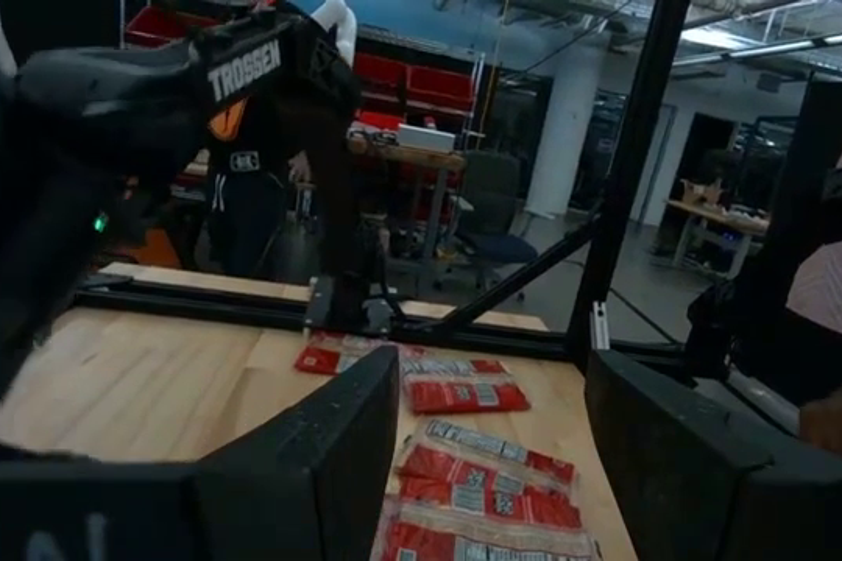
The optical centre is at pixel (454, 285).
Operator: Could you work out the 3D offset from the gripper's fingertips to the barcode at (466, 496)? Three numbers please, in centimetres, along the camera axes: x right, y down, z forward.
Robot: [0.1, 16.0, 31.9]
